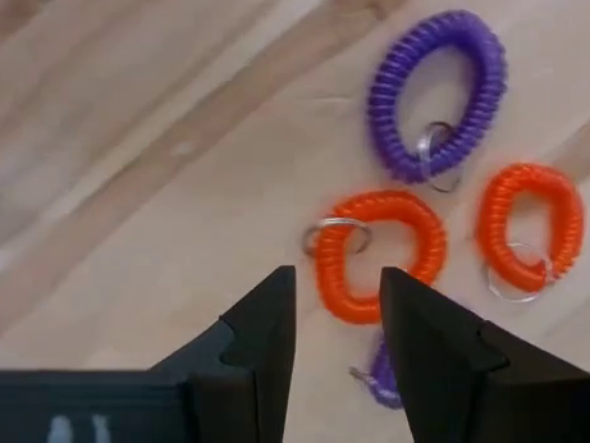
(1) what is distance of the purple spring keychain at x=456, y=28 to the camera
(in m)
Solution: ~0.137m
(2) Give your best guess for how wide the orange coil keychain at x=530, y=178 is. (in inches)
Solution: ~1.9in
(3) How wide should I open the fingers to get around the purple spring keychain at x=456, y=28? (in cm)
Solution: ~5.5cm
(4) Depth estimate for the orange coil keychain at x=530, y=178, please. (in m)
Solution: ~0.166m
